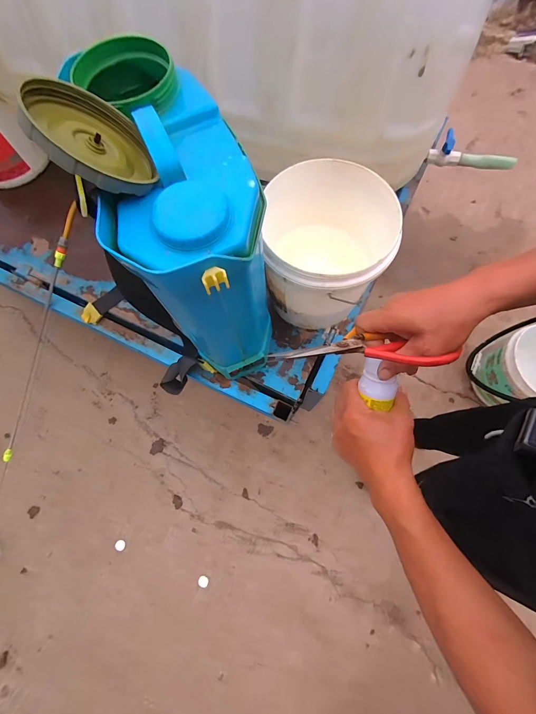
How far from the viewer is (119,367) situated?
1381 mm

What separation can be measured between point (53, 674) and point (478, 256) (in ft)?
7.623

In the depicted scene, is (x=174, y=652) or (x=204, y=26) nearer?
(x=204, y=26)

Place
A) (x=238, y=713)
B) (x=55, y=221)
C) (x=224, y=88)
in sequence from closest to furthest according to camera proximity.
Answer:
(x=224, y=88) → (x=55, y=221) → (x=238, y=713)

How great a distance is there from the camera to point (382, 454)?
1.123 feet

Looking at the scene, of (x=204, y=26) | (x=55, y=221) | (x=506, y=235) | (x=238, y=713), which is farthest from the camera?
(x=506, y=235)

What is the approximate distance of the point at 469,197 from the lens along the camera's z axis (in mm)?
1571

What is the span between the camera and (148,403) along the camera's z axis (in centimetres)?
131.3

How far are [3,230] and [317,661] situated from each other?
168.4cm

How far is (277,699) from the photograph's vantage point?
1.018m

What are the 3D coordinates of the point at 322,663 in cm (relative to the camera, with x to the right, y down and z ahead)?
(18.0, 102.3, 104.1)

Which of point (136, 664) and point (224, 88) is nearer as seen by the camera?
point (224, 88)

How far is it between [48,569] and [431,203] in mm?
2282

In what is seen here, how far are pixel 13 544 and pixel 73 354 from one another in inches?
29.66

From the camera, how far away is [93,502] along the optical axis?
120.4cm

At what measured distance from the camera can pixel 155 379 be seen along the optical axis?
1355 mm

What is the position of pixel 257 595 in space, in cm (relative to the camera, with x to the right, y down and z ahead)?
(-3.8, 83.8, 109.8)

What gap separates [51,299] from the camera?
2.787 feet

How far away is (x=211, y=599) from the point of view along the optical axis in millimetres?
1101

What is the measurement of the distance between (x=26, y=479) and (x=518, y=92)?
3.278 metres

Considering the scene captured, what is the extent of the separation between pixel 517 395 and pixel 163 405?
1.312 metres

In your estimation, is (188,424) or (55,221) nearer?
(55,221)

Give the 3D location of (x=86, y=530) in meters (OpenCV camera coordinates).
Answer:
(-0.684, 0.654, 1.177)
